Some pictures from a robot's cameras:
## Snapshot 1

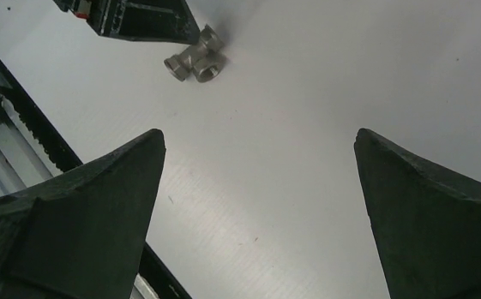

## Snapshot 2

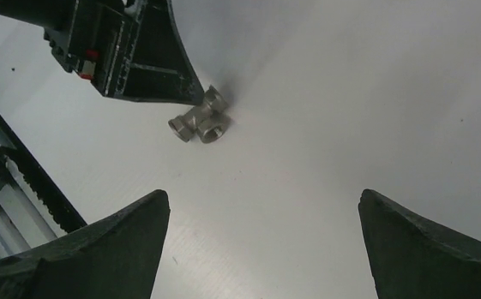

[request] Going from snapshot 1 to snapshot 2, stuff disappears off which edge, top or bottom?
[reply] Bottom.
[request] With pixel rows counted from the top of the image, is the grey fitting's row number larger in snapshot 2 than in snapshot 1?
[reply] Yes.
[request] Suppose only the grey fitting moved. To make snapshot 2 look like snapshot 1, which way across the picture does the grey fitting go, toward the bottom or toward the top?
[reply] Toward the top.
